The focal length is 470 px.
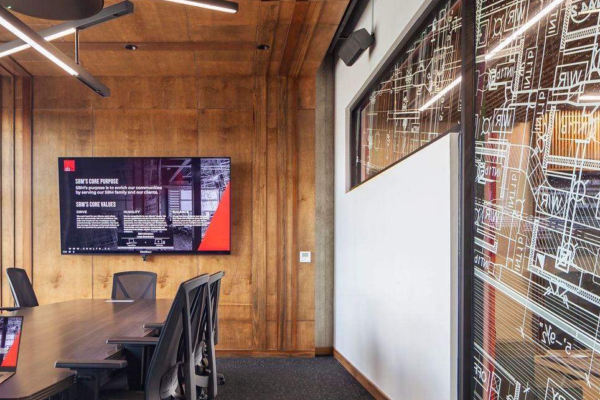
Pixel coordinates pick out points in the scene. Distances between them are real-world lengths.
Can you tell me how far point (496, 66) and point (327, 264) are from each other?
4.05m

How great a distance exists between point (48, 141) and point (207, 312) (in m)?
4.53

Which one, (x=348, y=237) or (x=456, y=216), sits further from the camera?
(x=348, y=237)

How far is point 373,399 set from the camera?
14.0 ft

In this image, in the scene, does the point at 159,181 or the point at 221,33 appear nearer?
the point at 221,33

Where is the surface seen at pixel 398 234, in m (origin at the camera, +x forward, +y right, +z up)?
(3.82, 0.73, -0.28)

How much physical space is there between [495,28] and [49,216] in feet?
17.9

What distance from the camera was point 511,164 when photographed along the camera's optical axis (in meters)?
2.49

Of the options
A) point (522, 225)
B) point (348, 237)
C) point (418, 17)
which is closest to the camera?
point (522, 225)

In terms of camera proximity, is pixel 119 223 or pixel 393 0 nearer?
pixel 393 0

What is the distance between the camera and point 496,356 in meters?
2.56

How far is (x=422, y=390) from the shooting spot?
3.24 m

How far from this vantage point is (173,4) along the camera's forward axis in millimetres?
4173

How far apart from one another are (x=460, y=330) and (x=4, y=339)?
7.88 ft

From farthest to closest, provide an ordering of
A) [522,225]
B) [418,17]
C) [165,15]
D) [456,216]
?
[165,15]
[418,17]
[456,216]
[522,225]

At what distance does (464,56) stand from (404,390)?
2.35 metres

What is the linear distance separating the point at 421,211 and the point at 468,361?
1.01 metres

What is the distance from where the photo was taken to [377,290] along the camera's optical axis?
14.2 ft

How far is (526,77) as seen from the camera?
94.4 inches

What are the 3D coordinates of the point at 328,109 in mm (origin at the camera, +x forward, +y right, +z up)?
(6582, 322, 1217)

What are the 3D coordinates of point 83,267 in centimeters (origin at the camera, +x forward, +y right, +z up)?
(578, -291, -90)

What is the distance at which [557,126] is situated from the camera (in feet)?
7.07

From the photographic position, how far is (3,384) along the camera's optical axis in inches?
58.0
